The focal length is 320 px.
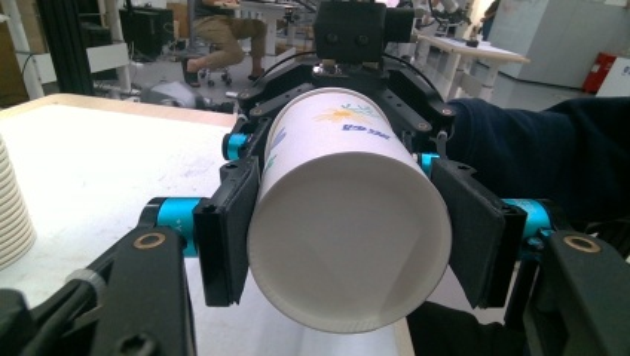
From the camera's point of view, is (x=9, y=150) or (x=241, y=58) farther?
(x=241, y=58)

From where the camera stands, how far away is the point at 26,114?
1.546 ft

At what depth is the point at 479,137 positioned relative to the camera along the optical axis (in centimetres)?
26.6

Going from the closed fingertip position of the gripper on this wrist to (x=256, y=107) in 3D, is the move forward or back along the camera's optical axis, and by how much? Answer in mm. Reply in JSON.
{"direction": "forward", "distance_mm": 82}

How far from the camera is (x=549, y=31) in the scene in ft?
13.858

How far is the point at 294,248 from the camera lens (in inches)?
3.21

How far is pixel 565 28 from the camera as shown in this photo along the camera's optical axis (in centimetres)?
419.8

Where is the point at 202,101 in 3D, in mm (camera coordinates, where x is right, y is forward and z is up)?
(-683, 1959, 466)

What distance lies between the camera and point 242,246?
3.37 inches

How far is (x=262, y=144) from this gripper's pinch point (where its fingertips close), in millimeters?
82

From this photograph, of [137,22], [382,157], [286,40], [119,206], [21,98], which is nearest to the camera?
[382,157]

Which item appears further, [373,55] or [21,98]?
[21,98]

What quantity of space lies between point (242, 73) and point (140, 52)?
1.209 metres

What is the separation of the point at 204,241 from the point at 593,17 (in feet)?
19.084

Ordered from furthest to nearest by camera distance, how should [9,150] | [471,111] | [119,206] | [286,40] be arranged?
1. [286,40]
2. [9,150]
3. [119,206]
4. [471,111]

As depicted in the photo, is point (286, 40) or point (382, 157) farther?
point (286, 40)

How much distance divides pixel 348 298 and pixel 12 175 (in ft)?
0.895

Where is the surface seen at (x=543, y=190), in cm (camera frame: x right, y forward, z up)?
(20.2, 28.4, -1.1)

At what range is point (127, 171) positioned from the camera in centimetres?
36.8

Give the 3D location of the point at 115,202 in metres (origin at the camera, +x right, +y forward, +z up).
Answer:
(-0.196, 0.315, -0.024)

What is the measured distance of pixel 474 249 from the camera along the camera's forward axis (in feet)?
0.262

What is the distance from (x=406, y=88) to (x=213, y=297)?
173 millimetres

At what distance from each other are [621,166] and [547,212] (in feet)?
0.928

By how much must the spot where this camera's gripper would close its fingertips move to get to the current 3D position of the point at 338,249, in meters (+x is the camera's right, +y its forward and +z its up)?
(-0.004, -0.032, -0.011)

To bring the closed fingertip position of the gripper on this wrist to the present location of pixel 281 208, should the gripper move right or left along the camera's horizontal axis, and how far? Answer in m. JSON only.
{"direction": "left", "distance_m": 0.018}

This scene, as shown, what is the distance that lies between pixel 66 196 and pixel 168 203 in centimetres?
30.9

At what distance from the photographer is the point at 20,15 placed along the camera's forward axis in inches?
63.42
